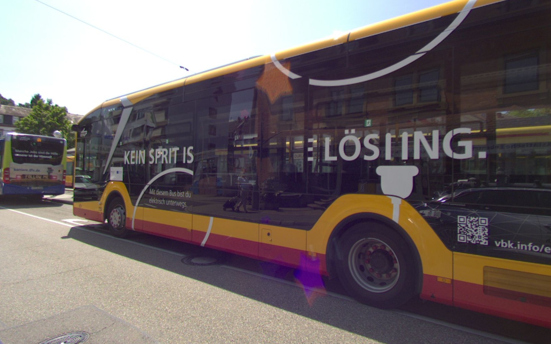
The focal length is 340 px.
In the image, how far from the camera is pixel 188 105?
599 centimetres

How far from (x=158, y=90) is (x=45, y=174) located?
39.3 feet

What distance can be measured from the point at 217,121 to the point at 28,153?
497 inches

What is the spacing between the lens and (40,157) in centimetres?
1502

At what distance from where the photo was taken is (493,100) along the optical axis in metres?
4.95

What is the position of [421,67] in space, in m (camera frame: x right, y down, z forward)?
(1.52, -1.07, 3.68)

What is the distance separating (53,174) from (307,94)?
15350 millimetres

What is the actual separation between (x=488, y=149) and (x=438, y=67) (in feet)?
3.10

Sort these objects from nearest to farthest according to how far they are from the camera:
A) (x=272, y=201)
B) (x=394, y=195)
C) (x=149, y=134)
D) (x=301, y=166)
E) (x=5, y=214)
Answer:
(x=394, y=195) < (x=272, y=201) < (x=301, y=166) < (x=149, y=134) < (x=5, y=214)

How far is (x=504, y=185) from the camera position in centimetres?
312

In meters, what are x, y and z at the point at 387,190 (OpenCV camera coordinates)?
(1.20, 0.19, 3.77)

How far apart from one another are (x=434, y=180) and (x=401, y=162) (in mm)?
356

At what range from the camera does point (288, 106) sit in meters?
5.36

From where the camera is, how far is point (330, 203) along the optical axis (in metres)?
4.23

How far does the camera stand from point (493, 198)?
316cm

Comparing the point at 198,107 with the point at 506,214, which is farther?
the point at 198,107

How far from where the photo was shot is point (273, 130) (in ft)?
24.3

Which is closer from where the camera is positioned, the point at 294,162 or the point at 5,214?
the point at 294,162

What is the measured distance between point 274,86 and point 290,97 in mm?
270

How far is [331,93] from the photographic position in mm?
4442

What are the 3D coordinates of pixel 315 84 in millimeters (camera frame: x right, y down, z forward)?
(499, -1073, 4295)

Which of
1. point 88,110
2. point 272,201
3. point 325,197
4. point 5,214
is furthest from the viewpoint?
point 5,214
